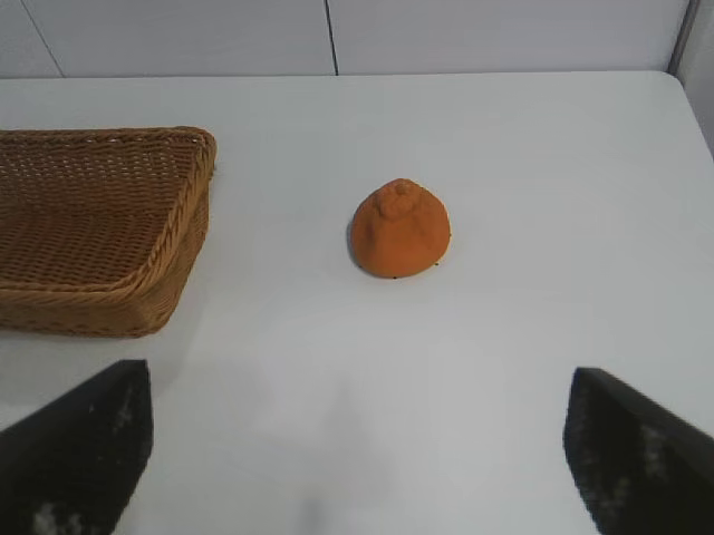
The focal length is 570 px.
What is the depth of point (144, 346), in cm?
44.4
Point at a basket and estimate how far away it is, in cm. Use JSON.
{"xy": [105, 206], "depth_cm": 54.0}
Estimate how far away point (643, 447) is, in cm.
9.4
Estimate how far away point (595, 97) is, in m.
0.629
